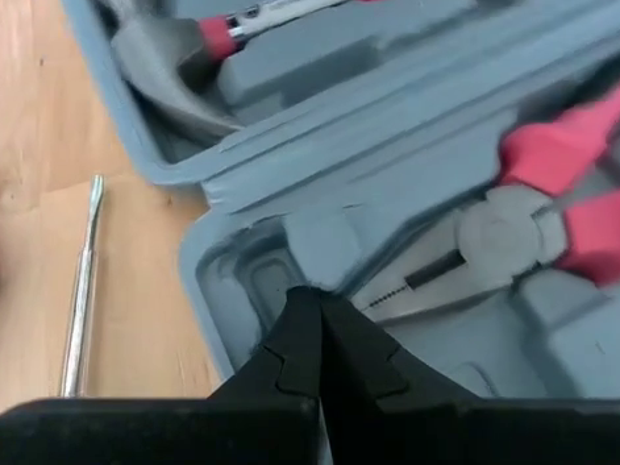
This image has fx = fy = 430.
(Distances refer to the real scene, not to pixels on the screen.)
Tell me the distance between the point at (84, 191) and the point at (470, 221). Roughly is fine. Roughly 11 centimeters in a straight line.
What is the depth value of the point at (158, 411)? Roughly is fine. That's 3 centimeters.
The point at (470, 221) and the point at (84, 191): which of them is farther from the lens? That would be the point at (84, 191).
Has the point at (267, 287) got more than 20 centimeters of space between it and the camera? Nope.
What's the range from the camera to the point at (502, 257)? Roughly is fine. It's about 11 centimeters away.
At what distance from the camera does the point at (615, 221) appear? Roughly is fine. The camera is 10 centimeters from the point at (615, 221).
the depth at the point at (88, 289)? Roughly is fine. It's about 12 centimeters away.
